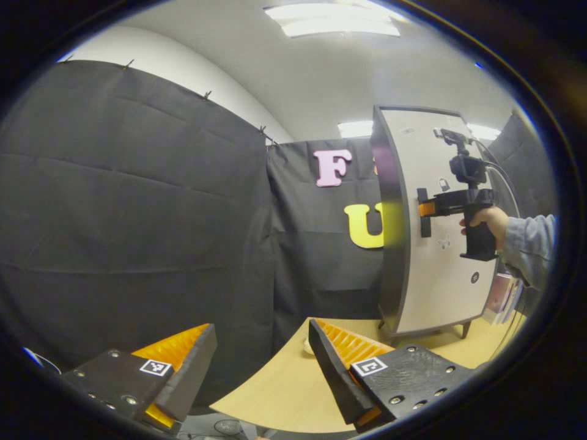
I wonder if pixel [256, 348] is further away from the camera than pixel [200, 239]. Yes or no?
Answer: yes
From the camera's point of view, which is nearer: pixel [400, 245] or pixel [189, 162]?
Answer: pixel [400, 245]
Pixel [141, 301] closer than 9 in to the lens? Yes or no?
Answer: no
what is the distance from camera to pixel [299, 215] minus the distance to pixel [164, 116]
Report lengths in inches.
Answer: 22.8
